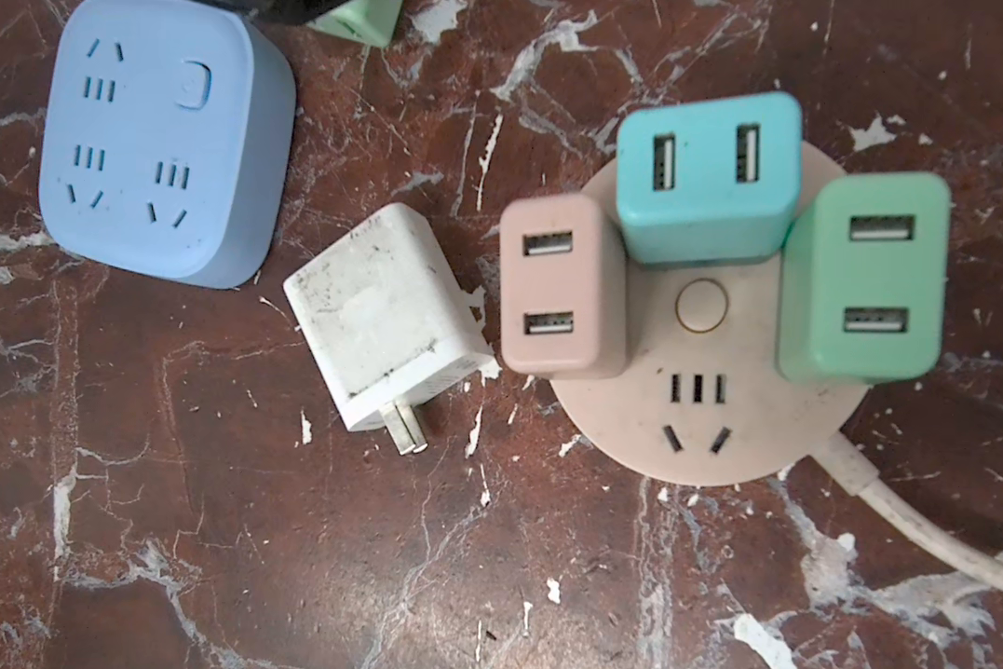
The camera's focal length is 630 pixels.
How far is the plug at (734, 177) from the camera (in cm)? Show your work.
True size ≈ 4.0 cm
Edge pixels: (617, 183), (801, 175)
Apparent size = √((801 - 617)² + (183 - 175)²) = 184 px
Distance = focal length × true size / apparent size = 630 × 4.0 / 184 = 13.7 cm
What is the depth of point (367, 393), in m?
0.218
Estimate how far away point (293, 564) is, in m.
0.265
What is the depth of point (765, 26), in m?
0.206
